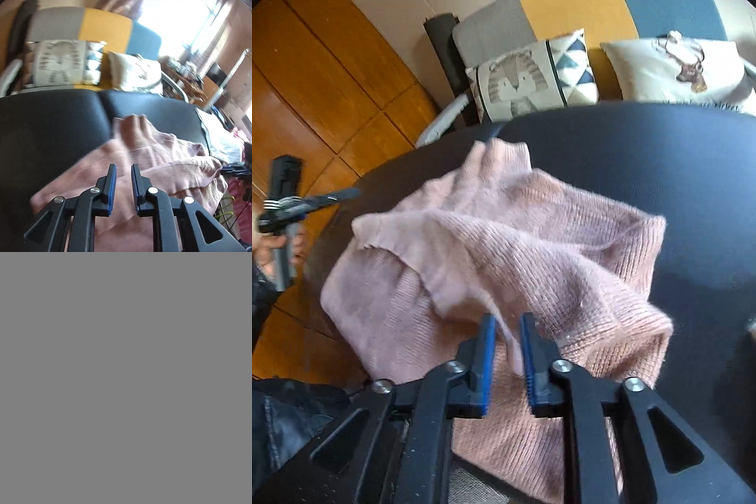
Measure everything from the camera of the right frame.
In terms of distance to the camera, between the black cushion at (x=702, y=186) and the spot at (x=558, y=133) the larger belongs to the spot at (x=558, y=133).
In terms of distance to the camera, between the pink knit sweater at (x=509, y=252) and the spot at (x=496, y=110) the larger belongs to the spot at (x=496, y=110).
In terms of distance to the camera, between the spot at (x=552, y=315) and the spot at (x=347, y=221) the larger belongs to the spot at (x=347, y=221).
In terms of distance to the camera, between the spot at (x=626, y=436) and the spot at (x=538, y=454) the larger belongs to the spot at (x=538, y=454).
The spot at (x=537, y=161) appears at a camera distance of thirty-three centimetres.
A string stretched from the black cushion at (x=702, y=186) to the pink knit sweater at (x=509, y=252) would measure twenty-two centimetres.
